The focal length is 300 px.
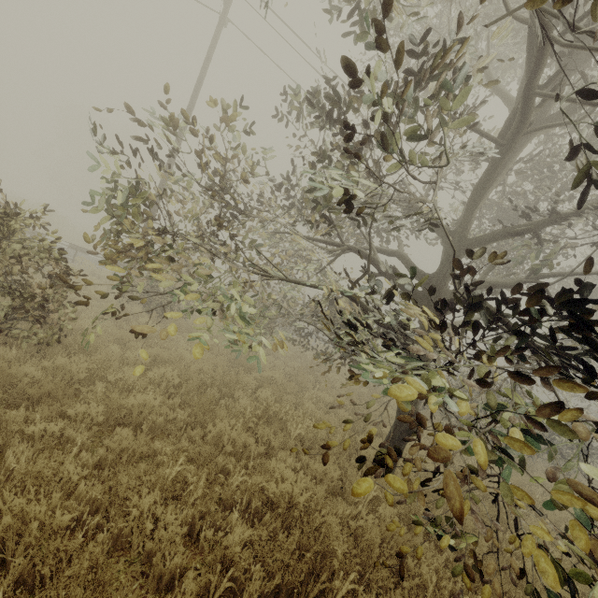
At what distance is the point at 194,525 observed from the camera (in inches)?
143

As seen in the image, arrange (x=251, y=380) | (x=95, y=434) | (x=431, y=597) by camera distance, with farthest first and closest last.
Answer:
(x=251, y=380)
(x=95, y=434)
(x=431, y=597)

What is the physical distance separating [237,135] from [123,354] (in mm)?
5853

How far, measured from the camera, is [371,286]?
300 cm

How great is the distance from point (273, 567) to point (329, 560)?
2.41 ft

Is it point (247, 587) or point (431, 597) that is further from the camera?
point (431, 597)

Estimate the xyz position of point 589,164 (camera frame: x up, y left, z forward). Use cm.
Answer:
(98, -211, 218)

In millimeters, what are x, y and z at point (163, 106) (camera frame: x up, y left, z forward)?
(2642, 1861, 4094)

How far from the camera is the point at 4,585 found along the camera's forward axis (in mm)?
2338

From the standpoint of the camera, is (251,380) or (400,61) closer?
(400,61)

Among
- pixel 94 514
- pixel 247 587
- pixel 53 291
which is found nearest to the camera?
pixel 247 587

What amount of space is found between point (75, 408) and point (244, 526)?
296 centimetres

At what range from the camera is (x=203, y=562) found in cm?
340

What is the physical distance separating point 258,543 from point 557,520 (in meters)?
8.72

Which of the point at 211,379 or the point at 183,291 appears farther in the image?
the point at 211,379

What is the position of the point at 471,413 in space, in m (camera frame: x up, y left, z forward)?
(-1.02, -1.54, 2.68)

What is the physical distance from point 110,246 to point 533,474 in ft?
46.5

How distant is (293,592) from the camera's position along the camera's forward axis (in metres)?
3.20

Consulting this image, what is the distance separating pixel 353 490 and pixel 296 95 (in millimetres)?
6564

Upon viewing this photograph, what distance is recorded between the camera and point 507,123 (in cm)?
505

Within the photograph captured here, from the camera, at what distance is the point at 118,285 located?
4.43 metres

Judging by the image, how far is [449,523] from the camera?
2533 mm
